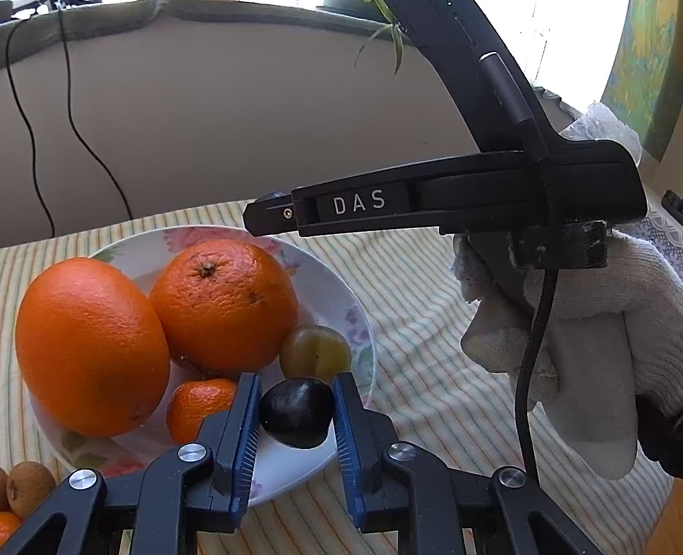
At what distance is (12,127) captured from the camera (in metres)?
0.246

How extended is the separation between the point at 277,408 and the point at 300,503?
0.227 ft

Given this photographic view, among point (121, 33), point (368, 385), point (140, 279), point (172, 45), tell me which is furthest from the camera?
point (172, 45)

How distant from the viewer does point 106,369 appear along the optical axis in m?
0.099

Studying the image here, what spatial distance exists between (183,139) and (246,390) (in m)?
0.396

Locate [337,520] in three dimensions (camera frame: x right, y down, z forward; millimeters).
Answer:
(1, 107, 135)

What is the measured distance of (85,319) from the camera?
0.325ft

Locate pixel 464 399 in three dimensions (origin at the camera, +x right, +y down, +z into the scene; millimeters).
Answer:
(76, 72, 203)

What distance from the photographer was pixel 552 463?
0.178 m

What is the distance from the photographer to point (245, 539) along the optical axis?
11.8 centimetres

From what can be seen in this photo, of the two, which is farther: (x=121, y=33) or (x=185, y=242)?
(x=121, y=33)

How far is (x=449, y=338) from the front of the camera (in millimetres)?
245

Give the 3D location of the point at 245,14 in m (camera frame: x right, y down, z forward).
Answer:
(-0.102, -0.313, 0.336)

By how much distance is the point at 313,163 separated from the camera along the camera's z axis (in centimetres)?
52.6

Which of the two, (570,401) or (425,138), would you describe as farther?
(425,138)

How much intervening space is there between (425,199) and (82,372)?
4.81 inches

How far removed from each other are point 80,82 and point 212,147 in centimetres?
19.5

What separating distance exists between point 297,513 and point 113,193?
429 millimetres

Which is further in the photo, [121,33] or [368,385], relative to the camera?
[121,33]

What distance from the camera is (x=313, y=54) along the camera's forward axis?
16.25 inches

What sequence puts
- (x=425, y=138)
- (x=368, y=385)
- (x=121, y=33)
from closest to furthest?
(x=368, y=385) < (x=121, y=33) < (x=425, y=138)

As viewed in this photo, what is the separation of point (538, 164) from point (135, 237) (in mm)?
219

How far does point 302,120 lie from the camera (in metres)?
0.471
